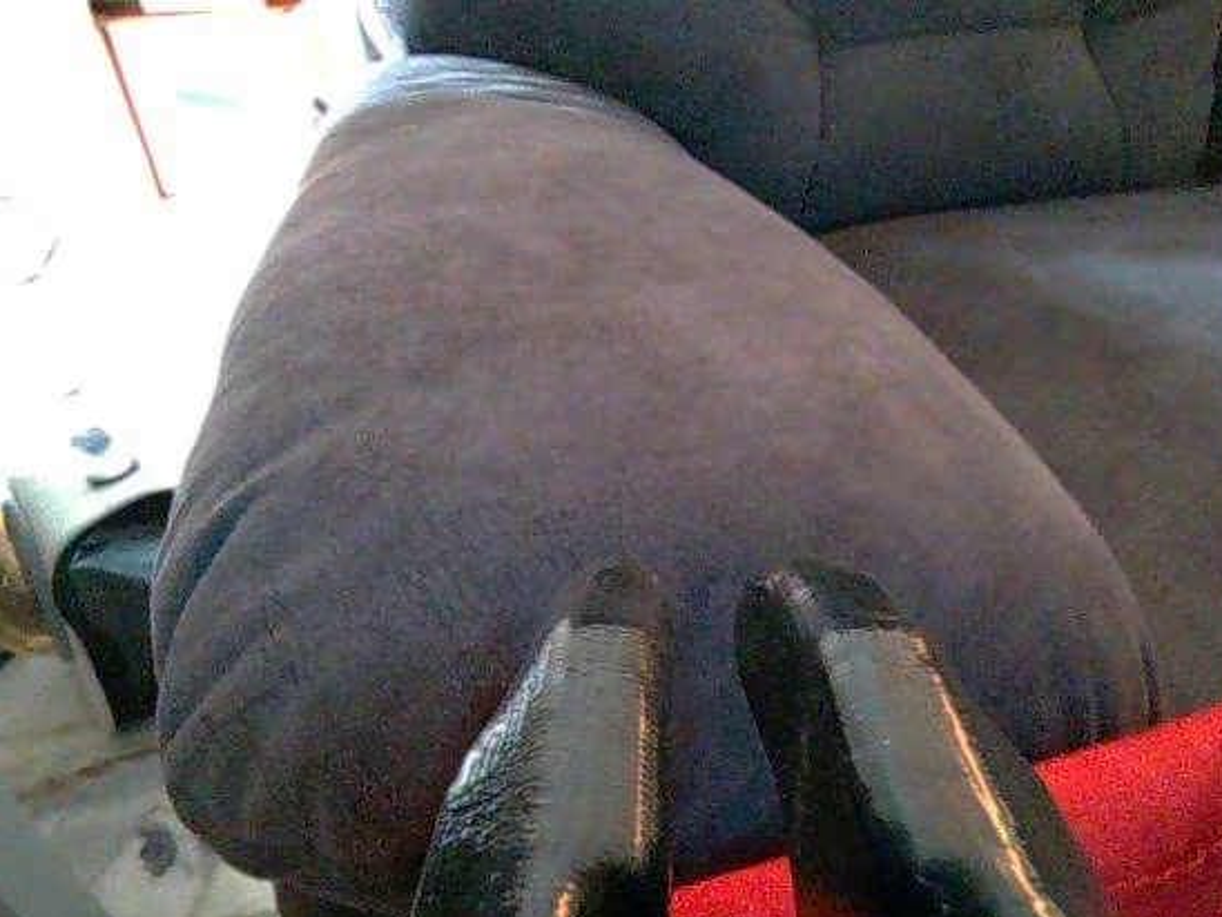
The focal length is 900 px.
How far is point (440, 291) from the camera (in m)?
0.243
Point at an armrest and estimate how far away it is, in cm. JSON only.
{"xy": [529, 355], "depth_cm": 21.5}
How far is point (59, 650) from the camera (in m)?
0.844
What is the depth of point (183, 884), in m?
0.773
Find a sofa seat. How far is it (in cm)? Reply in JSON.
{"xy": [1162, 335], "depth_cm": 47.1}
